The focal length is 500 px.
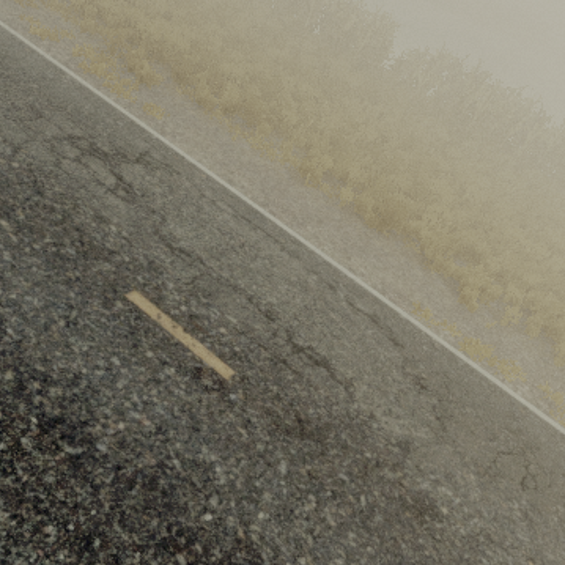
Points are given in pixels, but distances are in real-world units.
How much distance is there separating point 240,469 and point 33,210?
4336 millimetres

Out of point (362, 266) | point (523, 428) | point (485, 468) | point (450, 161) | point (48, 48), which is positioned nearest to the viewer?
point (485, 468)

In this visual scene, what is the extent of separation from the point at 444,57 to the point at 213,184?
16.4 meters

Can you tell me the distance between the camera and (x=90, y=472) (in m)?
4.29

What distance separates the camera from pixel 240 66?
1430cm

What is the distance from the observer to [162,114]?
10646 millimetres

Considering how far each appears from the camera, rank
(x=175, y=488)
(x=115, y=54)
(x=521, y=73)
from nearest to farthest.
(x=175, y=488)
(x=115, y=54)
(x=521, y=73)

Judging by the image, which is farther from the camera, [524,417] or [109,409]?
[524,417]

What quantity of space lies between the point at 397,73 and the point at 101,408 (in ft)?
61.1

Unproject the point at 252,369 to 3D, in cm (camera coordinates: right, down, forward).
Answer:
(-38, 107, 599)

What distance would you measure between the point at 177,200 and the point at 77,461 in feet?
15.8

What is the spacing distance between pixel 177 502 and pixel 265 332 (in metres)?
2.68

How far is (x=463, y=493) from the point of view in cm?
587

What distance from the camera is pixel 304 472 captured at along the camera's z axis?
517 centimetres

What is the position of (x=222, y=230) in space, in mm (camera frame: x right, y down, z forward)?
(-972, -783, 8048)

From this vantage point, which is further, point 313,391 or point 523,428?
point 523,428

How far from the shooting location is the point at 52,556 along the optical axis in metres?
3.69

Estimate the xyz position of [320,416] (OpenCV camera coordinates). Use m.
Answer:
(0.43, 1.60, 5.87)

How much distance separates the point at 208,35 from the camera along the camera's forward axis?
15553 millimetres

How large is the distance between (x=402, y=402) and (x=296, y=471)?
2121mm

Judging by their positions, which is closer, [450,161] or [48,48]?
[48,48]

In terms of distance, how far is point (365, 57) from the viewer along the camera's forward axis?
20.4 meters
